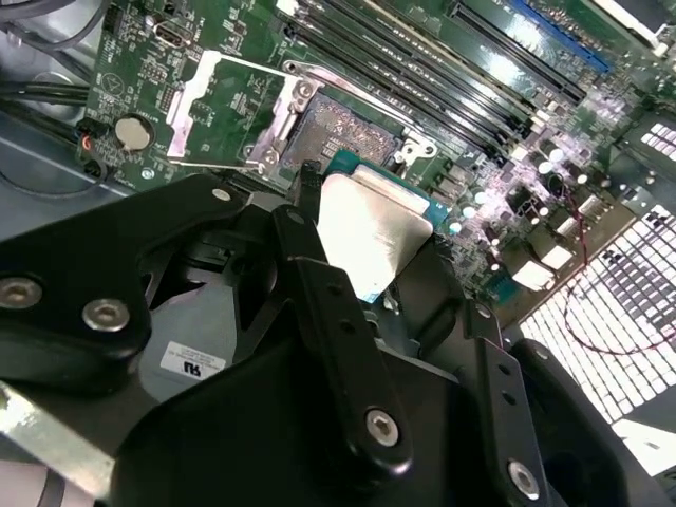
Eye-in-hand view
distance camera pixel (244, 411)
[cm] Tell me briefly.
Close to 6.2 cm.

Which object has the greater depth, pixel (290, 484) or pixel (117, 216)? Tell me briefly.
Pixel (117, 216).

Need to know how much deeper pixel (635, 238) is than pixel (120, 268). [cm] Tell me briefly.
That's about 16.7 cm.

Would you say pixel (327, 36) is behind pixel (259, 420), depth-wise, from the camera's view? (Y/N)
Y

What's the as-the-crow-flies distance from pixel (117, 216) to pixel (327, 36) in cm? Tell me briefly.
My estimate is 17.8 cm.

